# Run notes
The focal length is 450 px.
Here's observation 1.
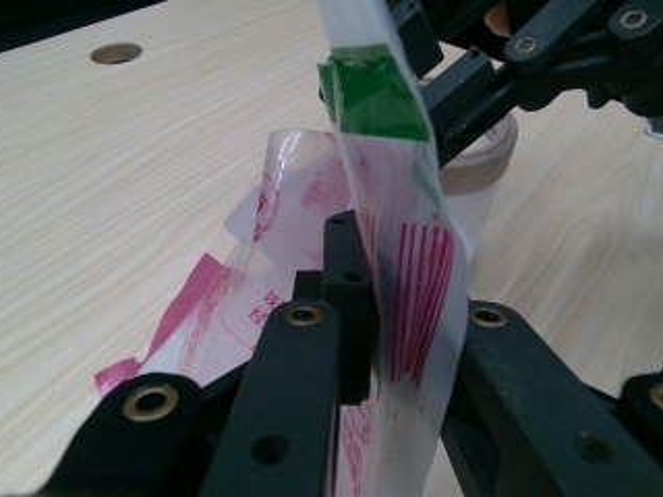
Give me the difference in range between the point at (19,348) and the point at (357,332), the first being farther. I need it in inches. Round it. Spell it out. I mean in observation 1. six inches
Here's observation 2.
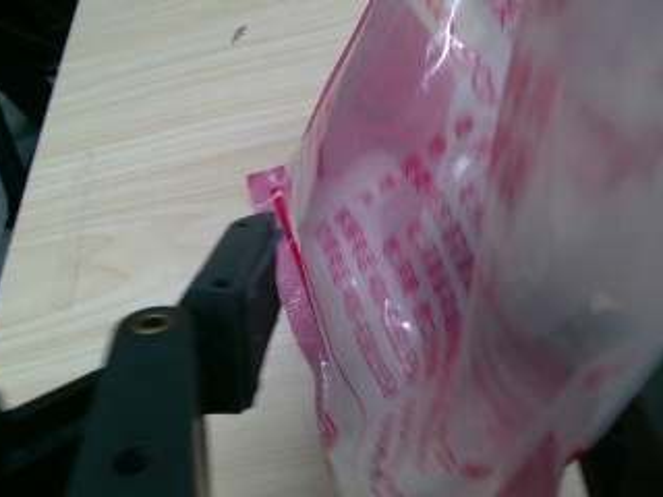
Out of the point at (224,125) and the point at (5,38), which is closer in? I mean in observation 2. the point at (224,125)
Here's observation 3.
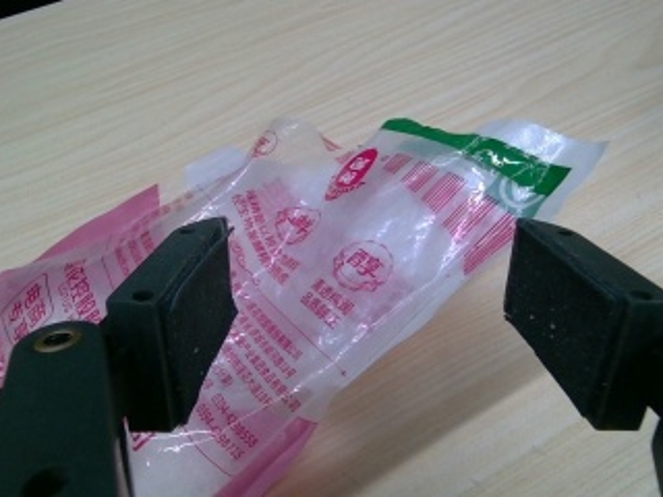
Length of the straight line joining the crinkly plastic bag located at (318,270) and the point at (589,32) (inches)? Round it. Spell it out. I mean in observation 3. ten inches
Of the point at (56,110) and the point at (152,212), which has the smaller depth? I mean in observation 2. the point at (152,212)
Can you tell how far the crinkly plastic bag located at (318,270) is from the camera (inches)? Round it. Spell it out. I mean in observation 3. six inches
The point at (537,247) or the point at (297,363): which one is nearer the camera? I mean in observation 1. the point at (297,363)
